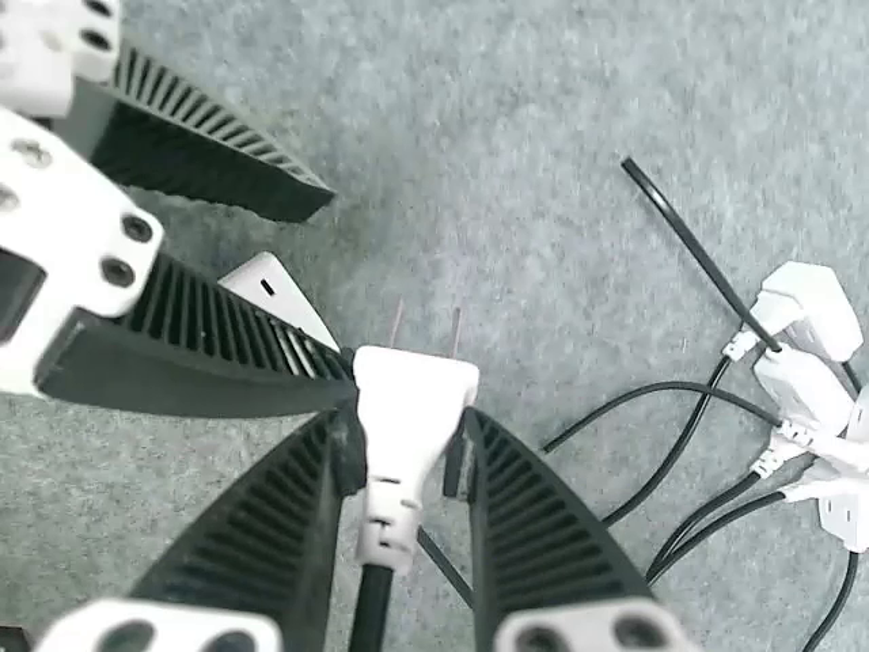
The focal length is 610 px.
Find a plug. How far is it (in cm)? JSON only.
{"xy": [410, 394], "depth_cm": 11.8}
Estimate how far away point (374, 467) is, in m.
0.112
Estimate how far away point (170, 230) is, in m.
0.229
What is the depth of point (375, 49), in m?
0.244
